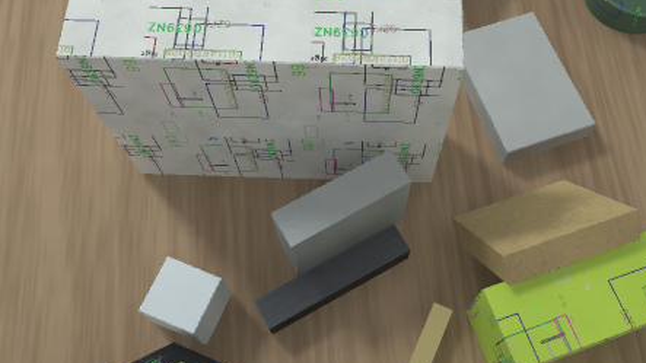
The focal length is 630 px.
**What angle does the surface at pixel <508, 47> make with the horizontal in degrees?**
About 0°.

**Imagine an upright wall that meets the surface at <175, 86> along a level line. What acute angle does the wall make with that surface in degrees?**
About 0°.

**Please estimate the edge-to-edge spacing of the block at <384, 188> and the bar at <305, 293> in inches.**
About 0.2 inches.

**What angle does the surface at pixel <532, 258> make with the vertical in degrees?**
About 52°.

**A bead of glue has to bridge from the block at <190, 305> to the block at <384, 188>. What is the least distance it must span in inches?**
About 1.7 inches.

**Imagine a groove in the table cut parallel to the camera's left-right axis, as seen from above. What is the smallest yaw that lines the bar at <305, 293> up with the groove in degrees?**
About 29°.

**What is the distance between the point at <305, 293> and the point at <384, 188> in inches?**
About 3.4 inches.

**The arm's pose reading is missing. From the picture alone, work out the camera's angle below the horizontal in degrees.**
About 66°.

